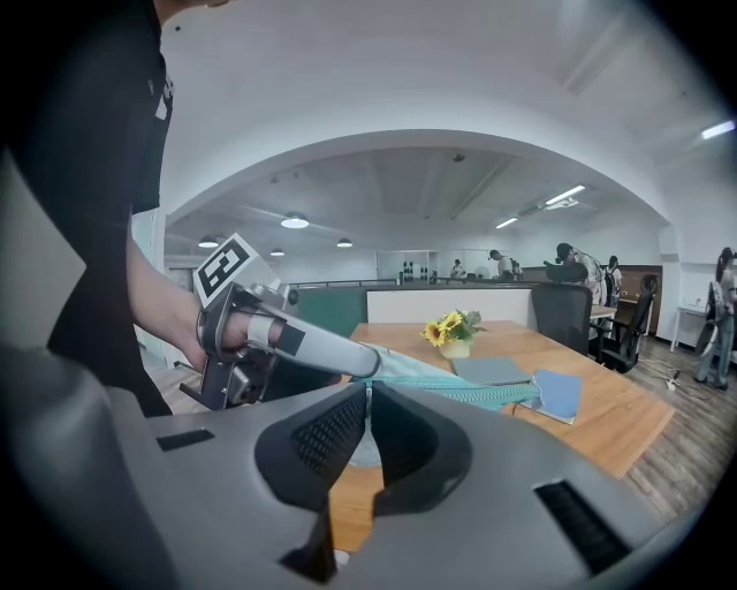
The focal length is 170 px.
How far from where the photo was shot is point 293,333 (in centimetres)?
11.9

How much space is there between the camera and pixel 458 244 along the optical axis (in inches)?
177.09

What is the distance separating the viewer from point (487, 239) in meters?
4.369

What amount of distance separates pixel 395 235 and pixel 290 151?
152.99 inches

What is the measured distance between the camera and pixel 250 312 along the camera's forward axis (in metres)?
0.126

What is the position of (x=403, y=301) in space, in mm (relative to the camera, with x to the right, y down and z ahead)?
(206, 31, 1043)

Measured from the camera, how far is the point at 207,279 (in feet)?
0.402

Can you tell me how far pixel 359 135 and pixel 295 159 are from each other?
0.627 m

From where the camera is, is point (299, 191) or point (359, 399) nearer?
point (359, 399)

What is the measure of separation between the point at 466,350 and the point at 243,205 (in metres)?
4.796

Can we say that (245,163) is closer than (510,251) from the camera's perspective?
Yes

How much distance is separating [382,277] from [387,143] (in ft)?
13.035

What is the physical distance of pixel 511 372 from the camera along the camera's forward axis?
42.3 centimetres

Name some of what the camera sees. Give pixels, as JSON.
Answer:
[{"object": "pouch", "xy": [461, 388]}]

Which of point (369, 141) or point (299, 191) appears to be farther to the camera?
point (299, 191)

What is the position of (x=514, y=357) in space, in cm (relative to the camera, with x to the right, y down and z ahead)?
(53.4, 22.7, 51.5)

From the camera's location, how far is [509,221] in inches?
160.96

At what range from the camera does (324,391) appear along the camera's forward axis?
0.092 m
